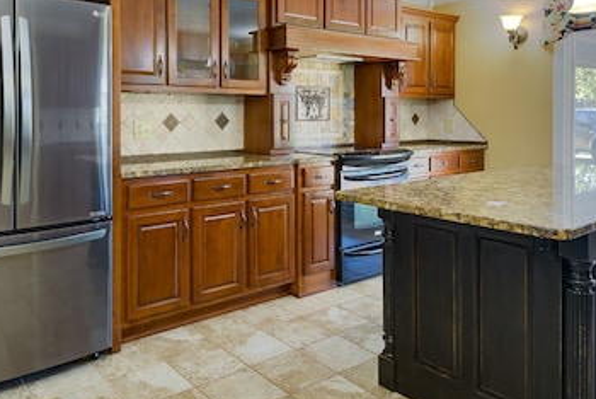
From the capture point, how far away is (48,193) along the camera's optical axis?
2471 millimetres

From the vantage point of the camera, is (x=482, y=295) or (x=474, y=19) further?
(x=474, y=19)

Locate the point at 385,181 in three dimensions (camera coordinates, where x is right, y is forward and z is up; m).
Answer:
(0.65, 4.25, 0.15)

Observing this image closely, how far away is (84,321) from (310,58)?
8.97ft

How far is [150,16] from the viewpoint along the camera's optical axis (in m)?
3.15

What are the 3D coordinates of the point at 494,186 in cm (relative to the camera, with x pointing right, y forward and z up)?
(89, 260, 7)

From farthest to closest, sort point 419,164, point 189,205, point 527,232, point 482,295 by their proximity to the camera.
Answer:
point 419,164, point 189,205, point 482,295, point 527,232

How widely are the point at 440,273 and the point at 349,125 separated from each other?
9.07 feet

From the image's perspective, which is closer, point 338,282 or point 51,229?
point 51,229

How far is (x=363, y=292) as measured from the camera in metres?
4.03

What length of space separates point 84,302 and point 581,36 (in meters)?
4.24

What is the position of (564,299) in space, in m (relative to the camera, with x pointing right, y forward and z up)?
(0.89, 2.00, -0.33)

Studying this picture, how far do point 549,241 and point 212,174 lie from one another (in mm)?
1886

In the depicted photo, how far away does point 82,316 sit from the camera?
8.83 feet

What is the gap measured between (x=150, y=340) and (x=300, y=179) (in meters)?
1.40

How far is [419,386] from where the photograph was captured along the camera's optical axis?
2.51 metres

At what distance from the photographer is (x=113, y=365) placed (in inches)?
110

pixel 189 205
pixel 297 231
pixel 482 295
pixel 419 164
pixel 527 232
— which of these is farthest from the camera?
pixel 419 164

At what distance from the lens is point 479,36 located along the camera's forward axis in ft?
17.0

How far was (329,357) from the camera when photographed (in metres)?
2.96

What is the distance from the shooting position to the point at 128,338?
10.1 feet

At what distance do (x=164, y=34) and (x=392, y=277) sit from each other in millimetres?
1965

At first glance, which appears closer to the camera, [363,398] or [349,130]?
[363,398]
